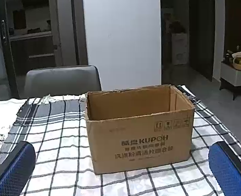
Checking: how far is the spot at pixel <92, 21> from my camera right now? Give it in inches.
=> That's 59.6 inches.
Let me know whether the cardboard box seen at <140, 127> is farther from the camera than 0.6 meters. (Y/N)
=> N
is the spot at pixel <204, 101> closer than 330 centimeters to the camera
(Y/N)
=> Y
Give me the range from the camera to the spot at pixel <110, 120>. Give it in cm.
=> It's 41.3 centimeters away.
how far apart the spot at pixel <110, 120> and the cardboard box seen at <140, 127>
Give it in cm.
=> Approximately 6.4 centimeters.
